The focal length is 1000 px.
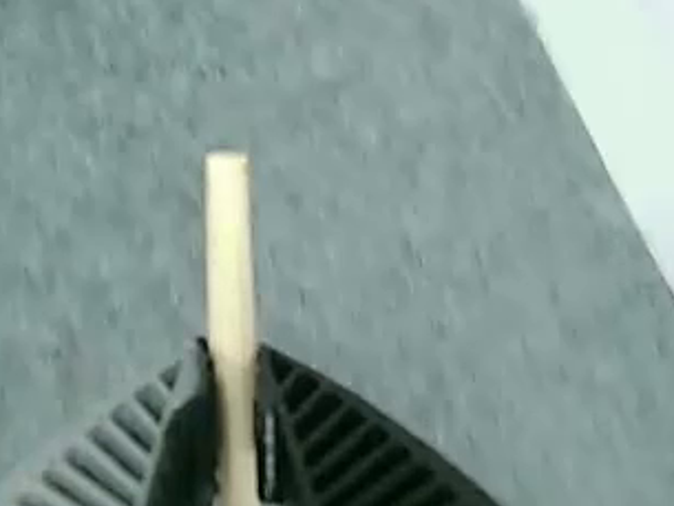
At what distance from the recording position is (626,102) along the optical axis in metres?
0.413

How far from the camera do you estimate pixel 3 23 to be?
11.74 inches

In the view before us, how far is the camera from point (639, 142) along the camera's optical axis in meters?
0.414

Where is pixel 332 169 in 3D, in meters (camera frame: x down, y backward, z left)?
(-0.029, -0.344, 0.002)

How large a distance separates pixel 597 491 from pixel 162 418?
0.301 meters

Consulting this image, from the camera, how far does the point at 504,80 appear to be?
0.374 meters

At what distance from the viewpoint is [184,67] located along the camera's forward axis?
0.322 meters

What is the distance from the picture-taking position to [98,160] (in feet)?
1.015

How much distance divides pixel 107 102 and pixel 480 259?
144mm

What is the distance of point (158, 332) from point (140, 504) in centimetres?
21.9

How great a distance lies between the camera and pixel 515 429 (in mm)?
368

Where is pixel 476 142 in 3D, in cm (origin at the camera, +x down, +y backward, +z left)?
(-4.0, -36.8, -5.1)

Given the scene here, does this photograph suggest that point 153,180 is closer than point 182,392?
No

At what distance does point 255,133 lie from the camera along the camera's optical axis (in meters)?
0.332

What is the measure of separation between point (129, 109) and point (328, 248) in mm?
81

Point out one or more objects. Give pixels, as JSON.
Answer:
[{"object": "chopstick", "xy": [230, 261]}]
